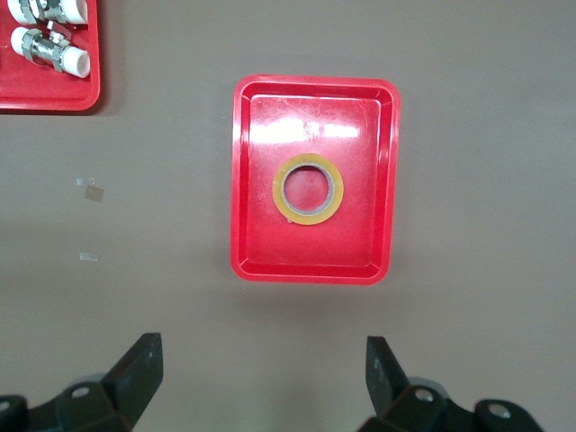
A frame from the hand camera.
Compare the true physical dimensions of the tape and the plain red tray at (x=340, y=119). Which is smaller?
tape
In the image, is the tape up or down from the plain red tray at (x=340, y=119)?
down
